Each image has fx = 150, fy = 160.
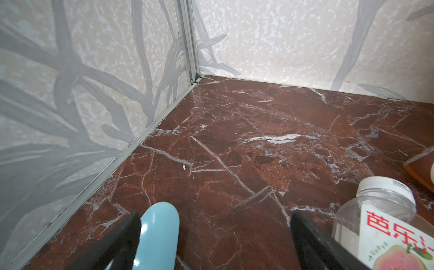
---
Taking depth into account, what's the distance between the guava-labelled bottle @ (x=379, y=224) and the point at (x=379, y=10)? 14.3 in
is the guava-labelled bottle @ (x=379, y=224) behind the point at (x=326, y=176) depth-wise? No
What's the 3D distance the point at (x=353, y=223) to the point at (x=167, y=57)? 17.4 in
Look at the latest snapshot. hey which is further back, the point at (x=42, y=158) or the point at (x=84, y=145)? The point at (x=84, y=145)
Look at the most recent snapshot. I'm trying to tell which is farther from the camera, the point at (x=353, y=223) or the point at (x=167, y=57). The point at (x=167, y=57)
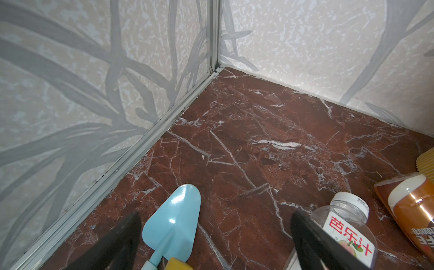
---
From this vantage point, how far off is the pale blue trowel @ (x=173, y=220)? 8.5 in
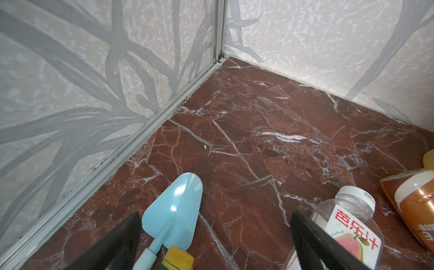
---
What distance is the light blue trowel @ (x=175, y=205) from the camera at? 8.3 in
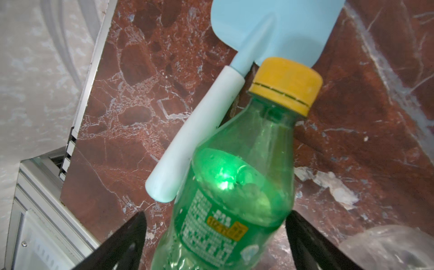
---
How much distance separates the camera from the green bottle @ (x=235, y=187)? 2.7 in
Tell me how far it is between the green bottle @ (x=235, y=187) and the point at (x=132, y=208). 6.1 in
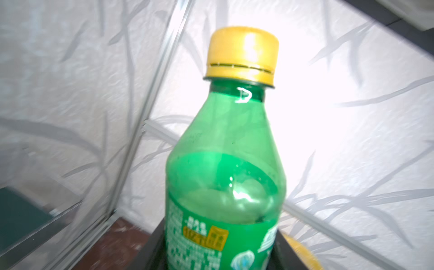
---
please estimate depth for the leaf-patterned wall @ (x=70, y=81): 10.5 in
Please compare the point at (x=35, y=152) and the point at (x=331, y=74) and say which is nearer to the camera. The point at (x=35, y=152)
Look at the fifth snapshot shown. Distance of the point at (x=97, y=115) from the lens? 14.1 in
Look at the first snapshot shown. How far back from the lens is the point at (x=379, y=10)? 11.0 in
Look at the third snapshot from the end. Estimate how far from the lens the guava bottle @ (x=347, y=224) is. 7.0 in
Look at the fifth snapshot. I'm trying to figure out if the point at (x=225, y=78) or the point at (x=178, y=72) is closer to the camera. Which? The point at (x=225, y=78)
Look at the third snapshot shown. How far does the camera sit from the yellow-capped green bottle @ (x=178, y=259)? 6.2 in
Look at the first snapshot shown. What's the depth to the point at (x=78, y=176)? 10.1 in
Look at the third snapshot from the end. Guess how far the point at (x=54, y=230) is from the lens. 8.5 in
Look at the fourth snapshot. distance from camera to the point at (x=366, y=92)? 3.6 in
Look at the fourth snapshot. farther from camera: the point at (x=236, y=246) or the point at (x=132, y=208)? The point at (x=132, y=208)
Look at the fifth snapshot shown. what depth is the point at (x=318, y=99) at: 18.4 in
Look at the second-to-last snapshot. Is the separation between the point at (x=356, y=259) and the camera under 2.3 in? No
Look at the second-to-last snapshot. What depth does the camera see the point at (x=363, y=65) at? 3.6 in
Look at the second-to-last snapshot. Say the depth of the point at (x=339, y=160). 4.0 in
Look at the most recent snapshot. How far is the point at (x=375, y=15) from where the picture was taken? 15.7 in
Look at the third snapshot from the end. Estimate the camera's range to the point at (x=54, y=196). 10.0 in
